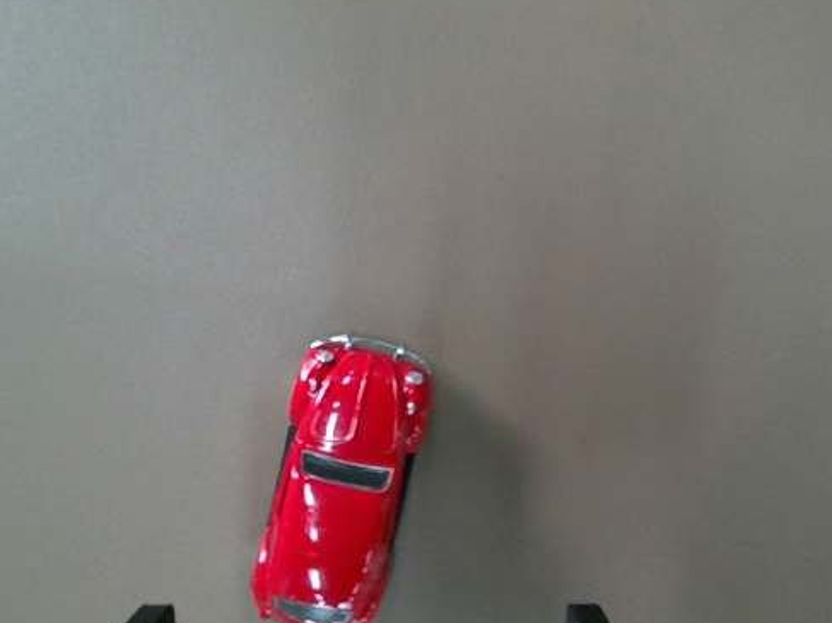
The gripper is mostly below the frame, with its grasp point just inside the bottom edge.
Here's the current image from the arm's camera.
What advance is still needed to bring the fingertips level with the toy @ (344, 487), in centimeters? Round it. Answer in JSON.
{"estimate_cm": 6}
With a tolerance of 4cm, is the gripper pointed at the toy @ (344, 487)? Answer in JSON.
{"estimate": true}
